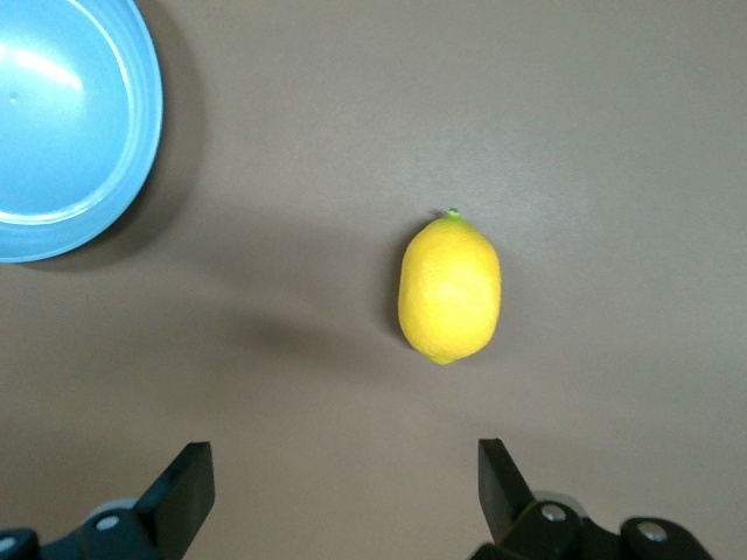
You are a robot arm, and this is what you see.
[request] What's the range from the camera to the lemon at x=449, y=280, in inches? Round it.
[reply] 10 in
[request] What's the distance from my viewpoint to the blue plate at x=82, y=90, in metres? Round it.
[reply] 0.27 m
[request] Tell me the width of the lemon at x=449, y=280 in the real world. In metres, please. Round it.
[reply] 0.06 m
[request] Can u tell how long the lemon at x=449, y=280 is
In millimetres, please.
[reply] 92 mm
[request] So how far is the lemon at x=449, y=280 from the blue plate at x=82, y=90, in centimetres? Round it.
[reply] 25 cm
